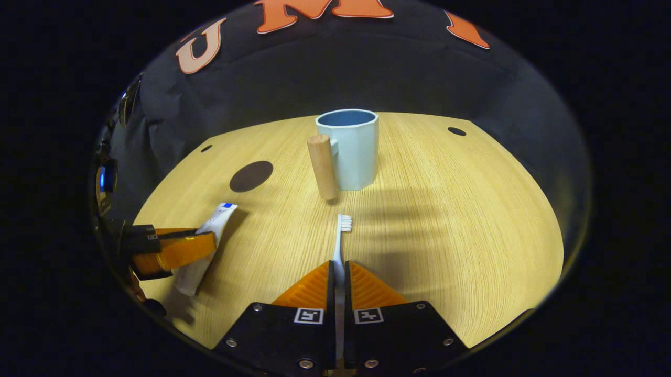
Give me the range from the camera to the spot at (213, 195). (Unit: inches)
About 9.9 inches from the camera.
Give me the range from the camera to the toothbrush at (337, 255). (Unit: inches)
About 5.8 inches from the camera.
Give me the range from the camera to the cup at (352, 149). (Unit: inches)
About 6.5 inches from the camera.
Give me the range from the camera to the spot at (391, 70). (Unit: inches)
About 12.3 inches from the camera.
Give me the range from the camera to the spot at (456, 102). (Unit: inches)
About 13.4 inches from the camera.
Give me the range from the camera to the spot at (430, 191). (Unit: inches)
About 7.7 inches from the camera.
